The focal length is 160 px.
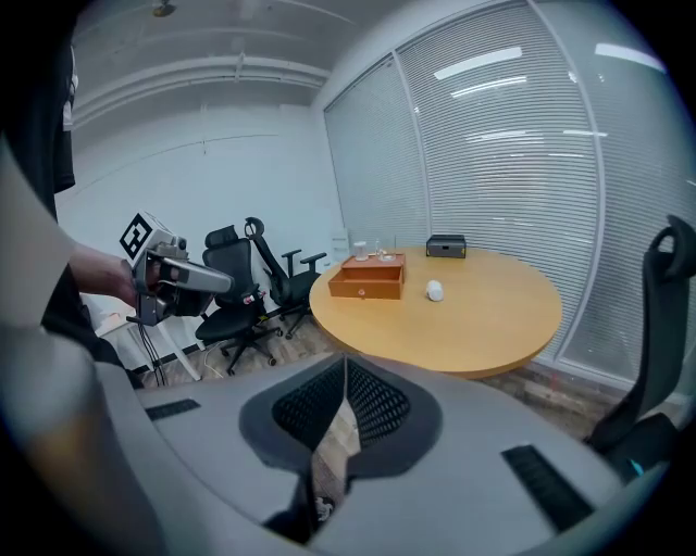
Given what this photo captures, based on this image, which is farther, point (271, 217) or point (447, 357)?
point (271, 217)

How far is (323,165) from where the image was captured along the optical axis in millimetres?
1794

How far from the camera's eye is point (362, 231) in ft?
5.754

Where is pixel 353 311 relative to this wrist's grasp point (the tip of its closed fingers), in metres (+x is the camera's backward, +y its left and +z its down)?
(-0.357, -0.021, 0.052)

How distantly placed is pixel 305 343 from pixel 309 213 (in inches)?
56.02

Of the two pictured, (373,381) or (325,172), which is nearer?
(373,381)

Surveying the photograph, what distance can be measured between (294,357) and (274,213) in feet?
4.810

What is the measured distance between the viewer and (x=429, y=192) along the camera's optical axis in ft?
3.426

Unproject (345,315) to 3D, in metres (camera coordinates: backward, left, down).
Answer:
(-0.451, 0.011, 0.115)

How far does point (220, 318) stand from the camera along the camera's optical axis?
1.115m

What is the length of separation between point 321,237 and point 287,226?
430 mm

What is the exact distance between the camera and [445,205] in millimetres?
987

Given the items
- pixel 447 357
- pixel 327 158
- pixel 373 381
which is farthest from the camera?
pixel 327 158

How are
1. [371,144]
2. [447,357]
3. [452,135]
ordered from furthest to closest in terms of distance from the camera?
[371,144] > [452,135] > [447,357]

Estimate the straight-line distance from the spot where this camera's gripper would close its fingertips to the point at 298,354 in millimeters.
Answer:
1386

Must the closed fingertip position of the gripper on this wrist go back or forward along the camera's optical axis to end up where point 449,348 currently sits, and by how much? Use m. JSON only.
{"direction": "forward", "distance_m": 0.170}

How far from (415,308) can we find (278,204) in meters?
1.778

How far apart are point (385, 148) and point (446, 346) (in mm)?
1493

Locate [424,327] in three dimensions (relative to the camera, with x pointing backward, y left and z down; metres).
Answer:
(-0.348, -0.173, 0.122)

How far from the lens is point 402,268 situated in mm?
574

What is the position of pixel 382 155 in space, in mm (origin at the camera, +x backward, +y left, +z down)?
(-1215, -283, -1019)

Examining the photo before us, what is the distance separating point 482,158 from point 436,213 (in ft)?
1.559

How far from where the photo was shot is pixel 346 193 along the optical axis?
1750mm

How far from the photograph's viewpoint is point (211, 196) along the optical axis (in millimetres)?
1275

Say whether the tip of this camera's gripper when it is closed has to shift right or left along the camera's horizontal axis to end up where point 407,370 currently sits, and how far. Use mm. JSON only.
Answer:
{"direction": "right", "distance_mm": 38}

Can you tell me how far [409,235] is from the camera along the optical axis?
4.276 ft

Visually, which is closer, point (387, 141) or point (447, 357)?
point (447, 357)
